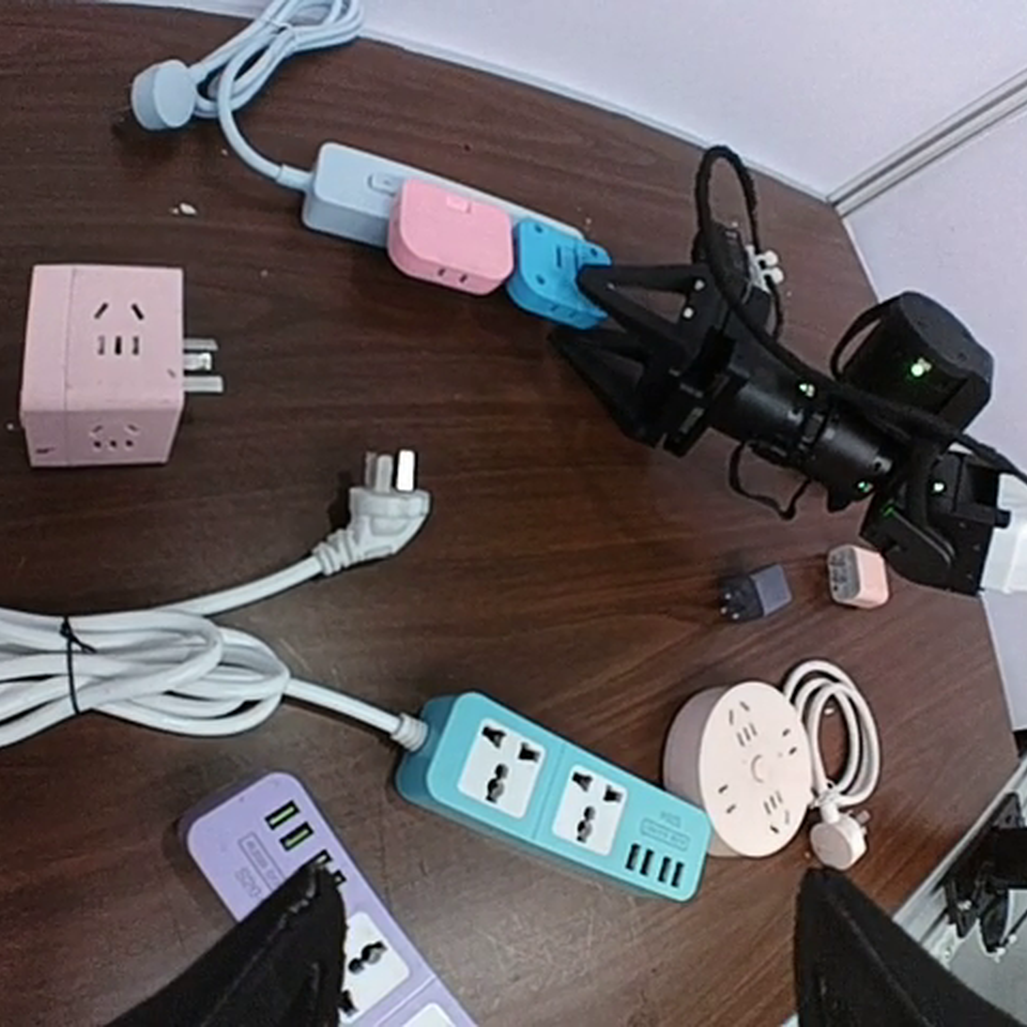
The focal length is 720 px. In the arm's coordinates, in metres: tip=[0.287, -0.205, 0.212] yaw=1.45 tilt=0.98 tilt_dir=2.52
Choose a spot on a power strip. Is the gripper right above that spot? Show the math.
Power strip: at (493, 771)
Spot straight below the gripper: (280, 838)
Gap right in the picture ≈ 0.088 m
Gap up in the picture ≈ 0.033 m
Picture right, in the arm's axes = (cos(yaw), sin(yaw)) = (cos(1.45), sin(1.45)) = (0.121, 0.993)
Picture up, in the arm's axes = (-sin(yaw), cos(yaw)) = (-0.993, 0.121)
Move = gap right × picture right + gap up × picture up = 0.088 × (0.121, 0.993) + 0.033 × (-0.993, 0.121) = (-0.022, 0.091) m
Target = tip + move = (0.287, -0.205) + (-0.022, 0.091) = (0.265, -0.114) m
Distance to move = √((-0.022)² + 0.091²) = 0.094 m
Lined up (within 0.02 m)? 0.094 ≥ 0.02, so no
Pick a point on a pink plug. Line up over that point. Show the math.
Pink plug: at (108, 375)
Spot straight below the gripper: (280, 838)
Gap right in the picture ≈ -0.091 m
Gap up in the picture ≈ 0.142 m
Picture right, in the arm's axes = (cos(yaw), sin(yaw)) = (cos(1.45), sin(1.45)) = (0.121, 0.993)
Picture up, in the arm's axes = (-sin(yaw), cos(yaw)) = (-0.993, 0.121)
Move = gap right × picture right + gap up × picture up = -0.091 × (0.121, 0.993) + 0.142 × (-0.993, 0.121) = (-0.152, -0.073) m
Target = tip + move = (0.287, -0.205) + (-0.152, -0.073) = (0.135, -0.278) m
Distance to move = √((-0.152)² + (-0.073)²) = 0.169 m
Already lined up (within 0.02 m)? 0.169 ≥ 0.02, so no
